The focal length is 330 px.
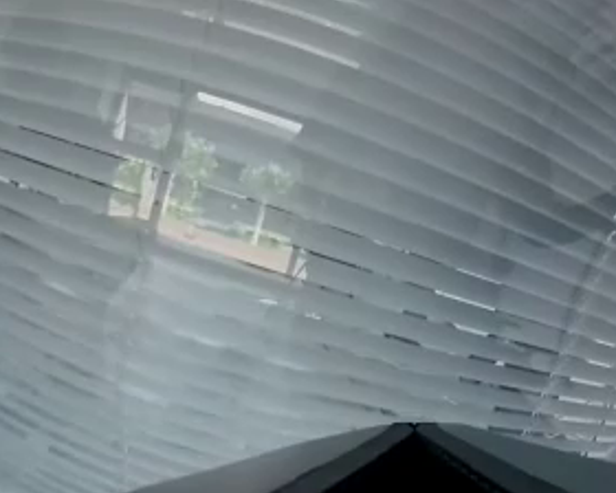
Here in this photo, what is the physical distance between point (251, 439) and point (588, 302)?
1.031ft

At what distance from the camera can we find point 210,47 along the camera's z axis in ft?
0.725

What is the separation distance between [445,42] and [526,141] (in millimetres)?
98

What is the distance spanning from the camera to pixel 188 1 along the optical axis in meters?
0.217

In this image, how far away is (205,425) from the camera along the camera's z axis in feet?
0.836

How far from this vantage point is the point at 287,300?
0.238 m

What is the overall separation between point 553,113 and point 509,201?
85mm

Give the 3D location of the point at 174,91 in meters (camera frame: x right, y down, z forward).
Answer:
(-0.096, -0.106, 0.227)

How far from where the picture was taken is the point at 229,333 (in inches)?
9.61

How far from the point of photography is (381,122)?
0.721ft

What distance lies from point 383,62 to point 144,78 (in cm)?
16.9

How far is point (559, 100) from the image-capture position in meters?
0.205

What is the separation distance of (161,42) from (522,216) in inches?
11.71

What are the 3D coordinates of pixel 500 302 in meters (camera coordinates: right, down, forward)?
(0.149, 0.044, 0.228)

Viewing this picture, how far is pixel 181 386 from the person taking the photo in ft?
0.827

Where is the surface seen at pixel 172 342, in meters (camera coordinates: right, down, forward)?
(-0.103, 0.070, 0.248)

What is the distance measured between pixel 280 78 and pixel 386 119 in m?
0.078

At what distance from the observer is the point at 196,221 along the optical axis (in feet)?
0.776
